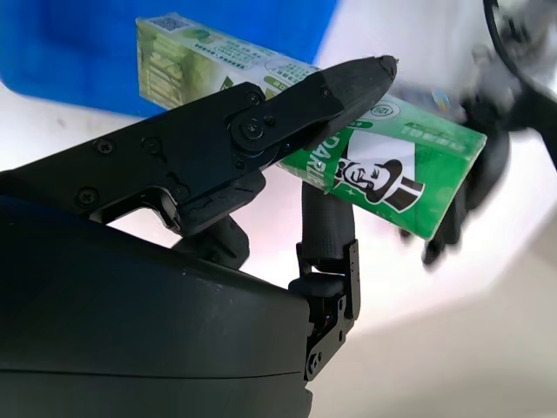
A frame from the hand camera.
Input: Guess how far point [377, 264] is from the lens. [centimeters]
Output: 56.4 cm
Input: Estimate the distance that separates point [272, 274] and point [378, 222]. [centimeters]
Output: 17.2 cm
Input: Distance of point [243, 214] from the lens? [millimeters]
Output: 398 mm
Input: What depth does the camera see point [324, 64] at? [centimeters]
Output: 33.4 cm
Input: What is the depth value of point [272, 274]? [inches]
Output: 19.1 in
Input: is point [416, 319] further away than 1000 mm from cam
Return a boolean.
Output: False
